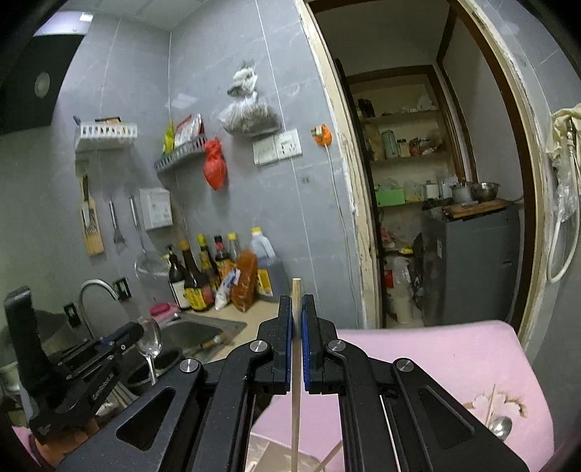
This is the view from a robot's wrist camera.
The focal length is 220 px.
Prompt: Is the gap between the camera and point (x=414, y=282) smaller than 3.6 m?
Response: Yes

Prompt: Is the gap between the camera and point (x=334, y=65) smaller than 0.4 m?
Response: No

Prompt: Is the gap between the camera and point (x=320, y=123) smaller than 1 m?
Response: Yes

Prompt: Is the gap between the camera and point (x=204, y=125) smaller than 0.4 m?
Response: No

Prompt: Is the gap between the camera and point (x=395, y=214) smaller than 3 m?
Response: Yes

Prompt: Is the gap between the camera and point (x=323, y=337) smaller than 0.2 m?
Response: Yes

